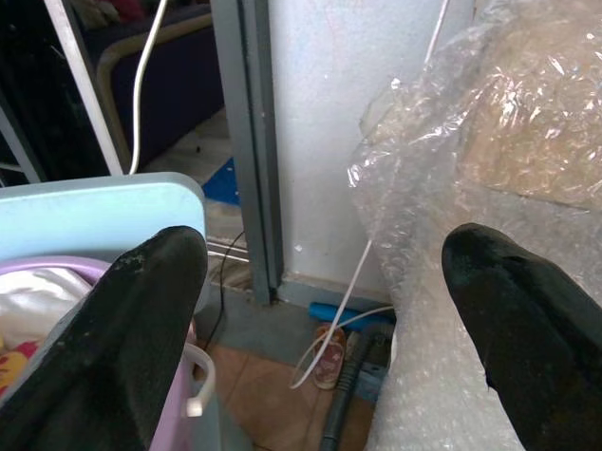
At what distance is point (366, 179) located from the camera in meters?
0.182

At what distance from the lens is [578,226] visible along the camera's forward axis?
138 millimetres

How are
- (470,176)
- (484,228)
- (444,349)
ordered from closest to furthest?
1. (484,228)
2. (470,176)
3. (444,349)

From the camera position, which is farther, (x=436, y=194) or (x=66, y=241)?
(x=66, y=241)

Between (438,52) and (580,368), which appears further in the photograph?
(438,52)

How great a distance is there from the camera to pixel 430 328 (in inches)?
7.75

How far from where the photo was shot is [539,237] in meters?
0.146

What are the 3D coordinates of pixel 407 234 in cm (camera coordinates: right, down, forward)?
(5.2, 0.4, 19.0)

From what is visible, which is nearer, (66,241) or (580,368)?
(580,368)

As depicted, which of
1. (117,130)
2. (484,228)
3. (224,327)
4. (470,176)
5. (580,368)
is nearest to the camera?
(580,368)

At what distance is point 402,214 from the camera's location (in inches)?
7.23

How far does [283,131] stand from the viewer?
79.8 centimetres

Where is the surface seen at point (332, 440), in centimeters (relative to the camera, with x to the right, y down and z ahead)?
(6.5, 44.0, 79.2)

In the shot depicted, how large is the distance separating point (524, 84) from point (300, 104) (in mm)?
656

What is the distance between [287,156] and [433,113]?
693 mm

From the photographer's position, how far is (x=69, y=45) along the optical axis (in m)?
0.902

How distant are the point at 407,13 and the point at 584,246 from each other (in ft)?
1.890

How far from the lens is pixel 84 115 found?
1.069 metres

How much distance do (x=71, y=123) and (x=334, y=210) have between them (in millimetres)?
801

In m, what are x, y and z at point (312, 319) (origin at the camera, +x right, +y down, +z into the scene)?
(0.029, 0.235, 0.968)

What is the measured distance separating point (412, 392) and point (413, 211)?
117 mm

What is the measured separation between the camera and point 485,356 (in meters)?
0.084

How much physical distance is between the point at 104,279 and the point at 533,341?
7.7 cm
